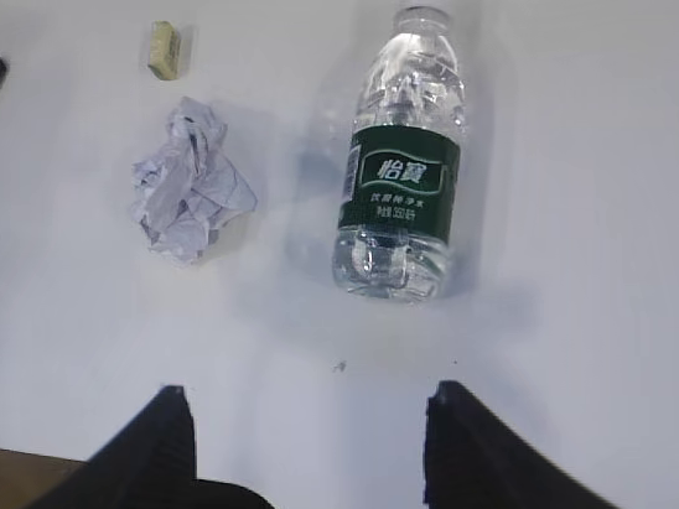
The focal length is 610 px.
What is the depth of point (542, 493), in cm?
7.9
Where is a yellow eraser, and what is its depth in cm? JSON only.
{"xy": [164, 46], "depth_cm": 40.6}
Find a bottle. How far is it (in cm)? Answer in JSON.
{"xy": [392, 254], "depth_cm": 30.3}
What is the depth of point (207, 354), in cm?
37.9
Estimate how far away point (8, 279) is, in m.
0.431
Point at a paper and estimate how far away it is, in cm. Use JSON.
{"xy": [191, 188], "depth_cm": 35.7}
